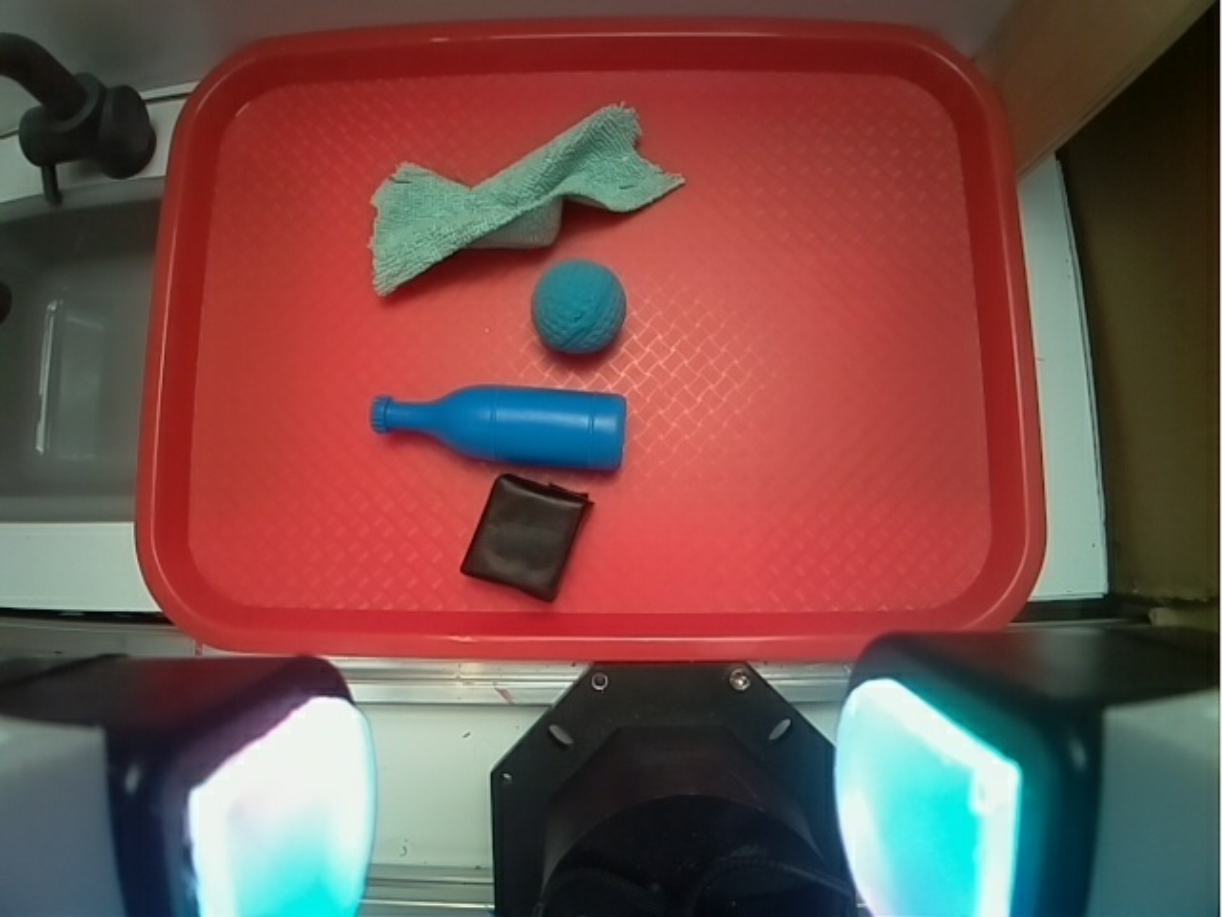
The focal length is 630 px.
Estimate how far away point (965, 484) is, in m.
0.28
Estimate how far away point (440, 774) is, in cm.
28.0
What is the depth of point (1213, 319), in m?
0.22
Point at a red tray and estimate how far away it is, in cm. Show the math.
Position in the image: (991, 289)
Edge pixels: (149, 341), (1030, 341)
Span in the image = 1030 - 149 = 881 px
True span: about 41.4 cm
Distance = focal length * true span / span in the image = 630 * 41.4 / 881 = 29.6 cm
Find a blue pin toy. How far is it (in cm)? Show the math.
Position in the image: (506, 425)
Edge pixels: (373, 413), (624, 434)
Span in the image = sqrt((624 - 373)^2 + (434 - 413)^2) = 252 px
True span: about 10.9 cm
Distance = focal length * true span / span in the image = 630 * 10.9 / 252 = 27.2 cm
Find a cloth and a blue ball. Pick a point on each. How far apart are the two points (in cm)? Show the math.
Cloth: pixel (503, 211), depth: about 27.6 cm
Blue ball: pixel (575, 308), depth: about 25.9 cm
Gap across the image: about 5.8 cm
Depth gap = 27.6 - 25.9 = 1.7 cm
Straight-line distance = sqrt(gap across the image^2 + depth gap^2) = sqrt(5.8^2 + 1.7^2) = 6.0 cm
